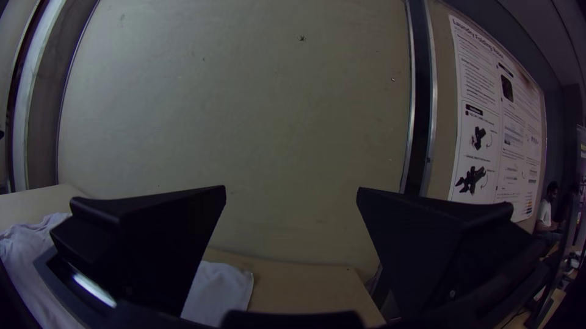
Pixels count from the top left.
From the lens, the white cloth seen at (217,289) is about 343 millimetres away.
